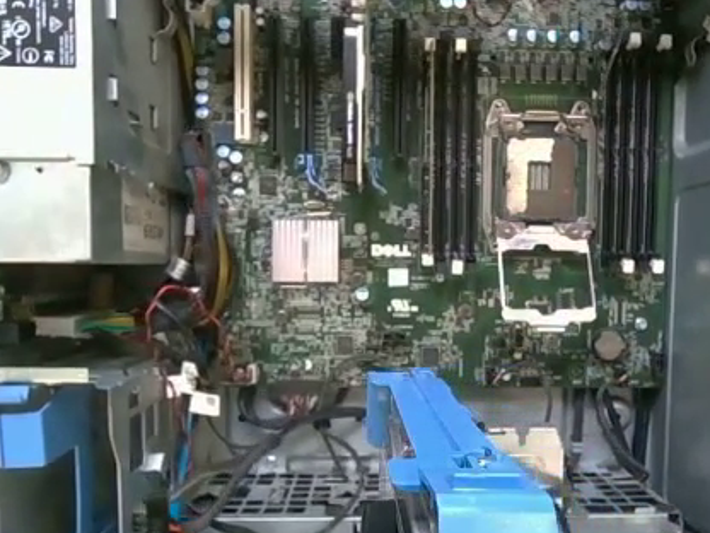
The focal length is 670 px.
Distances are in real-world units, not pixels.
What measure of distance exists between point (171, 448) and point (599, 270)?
0.301 metres

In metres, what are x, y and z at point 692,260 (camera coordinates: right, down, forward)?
(0.219, -0.004, 0.423)

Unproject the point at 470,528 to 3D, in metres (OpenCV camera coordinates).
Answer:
(0.017, 0.039, 0.095)

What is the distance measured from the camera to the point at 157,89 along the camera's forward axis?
403mm

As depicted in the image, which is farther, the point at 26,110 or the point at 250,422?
the point at 250,422

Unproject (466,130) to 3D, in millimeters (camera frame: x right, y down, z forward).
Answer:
(75, -90, 452)

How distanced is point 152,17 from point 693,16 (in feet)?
1.096

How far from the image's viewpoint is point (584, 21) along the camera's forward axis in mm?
452

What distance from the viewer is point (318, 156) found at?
452 mm

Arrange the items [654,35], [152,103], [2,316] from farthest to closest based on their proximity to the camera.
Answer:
[654,35] > [152,103] > [2,316]

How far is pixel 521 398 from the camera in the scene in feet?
1.531

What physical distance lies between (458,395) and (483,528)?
0.379 meters

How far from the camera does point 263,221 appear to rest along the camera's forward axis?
45.5cm

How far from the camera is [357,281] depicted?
1.493ft

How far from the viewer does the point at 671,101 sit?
0.452 meters

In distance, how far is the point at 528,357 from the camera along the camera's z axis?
454mm

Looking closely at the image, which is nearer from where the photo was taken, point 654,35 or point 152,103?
point 152,103

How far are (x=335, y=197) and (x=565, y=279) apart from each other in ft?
0.548

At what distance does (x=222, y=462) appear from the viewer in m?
0.464

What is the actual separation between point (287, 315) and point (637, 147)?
264mm

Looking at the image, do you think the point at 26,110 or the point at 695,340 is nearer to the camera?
the point at 26,110

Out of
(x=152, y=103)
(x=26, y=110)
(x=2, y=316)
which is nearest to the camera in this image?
(x=26, y=110)

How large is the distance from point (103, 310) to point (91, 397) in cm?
8.0
